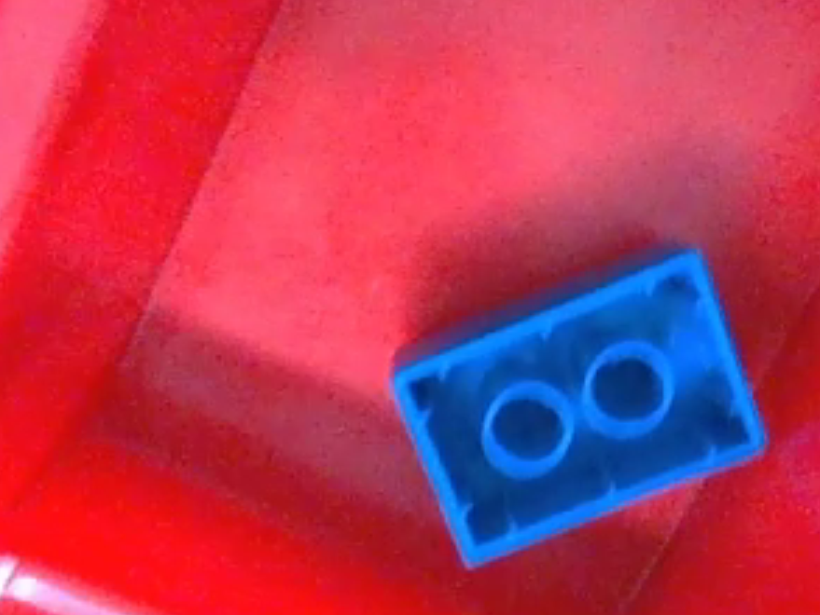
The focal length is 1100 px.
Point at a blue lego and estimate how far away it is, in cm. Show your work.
Pixel: (583, 409)
Endpoints: (424, 467), (734, 345)
Size in pixels = sqrt((734 - 424)^2 + (467 - 345)^2) = 333 px
True size: about 4.9 cm
Depth = focal length * true size / size in pixels = 1100 * 4.9 / 333 = 16.2 cm
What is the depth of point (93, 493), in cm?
17.2
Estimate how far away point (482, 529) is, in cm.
16.8
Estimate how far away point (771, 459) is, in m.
0.166
